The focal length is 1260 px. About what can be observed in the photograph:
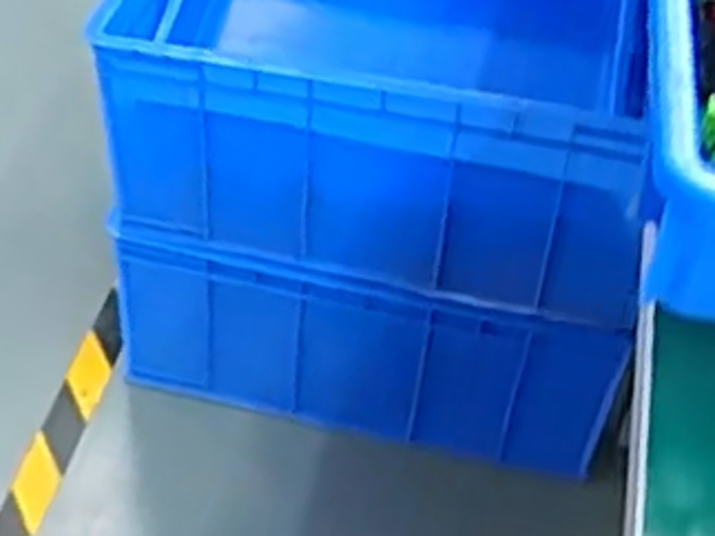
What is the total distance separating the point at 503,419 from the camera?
4.163 ft

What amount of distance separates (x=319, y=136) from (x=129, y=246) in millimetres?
242

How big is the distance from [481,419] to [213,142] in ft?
1.318

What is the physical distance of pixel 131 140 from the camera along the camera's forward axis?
1118 millimetres

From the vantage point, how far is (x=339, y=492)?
1287mm

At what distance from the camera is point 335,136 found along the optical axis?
1088mm

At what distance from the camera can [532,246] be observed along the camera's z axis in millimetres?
1118

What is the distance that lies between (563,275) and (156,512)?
46.8 centimetres

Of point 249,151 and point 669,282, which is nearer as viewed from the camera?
point 669,282

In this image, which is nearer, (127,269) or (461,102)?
(461,102)

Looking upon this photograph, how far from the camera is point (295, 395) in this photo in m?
1.326

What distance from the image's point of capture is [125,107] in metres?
1.081

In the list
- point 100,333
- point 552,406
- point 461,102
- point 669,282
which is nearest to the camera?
point 669,282

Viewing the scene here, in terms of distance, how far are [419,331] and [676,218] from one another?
0.776m

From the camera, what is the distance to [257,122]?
1088mm

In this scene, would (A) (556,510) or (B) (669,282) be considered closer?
(B) (669,282)

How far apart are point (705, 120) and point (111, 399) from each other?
0.975 metres

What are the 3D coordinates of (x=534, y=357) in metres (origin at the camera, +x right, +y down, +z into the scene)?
(0.166, 0.084, 1.192)

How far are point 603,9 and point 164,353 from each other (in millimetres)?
566

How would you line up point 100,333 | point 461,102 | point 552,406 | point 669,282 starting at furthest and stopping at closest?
point 100,333 > point 552,406 > point 461,102 > point 669,282

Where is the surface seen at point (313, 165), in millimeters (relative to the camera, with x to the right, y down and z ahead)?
(-39, -91, 1112)

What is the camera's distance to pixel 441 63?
1253 mm

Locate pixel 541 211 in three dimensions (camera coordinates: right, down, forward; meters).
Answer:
(0.159, -0.049, 1.093)
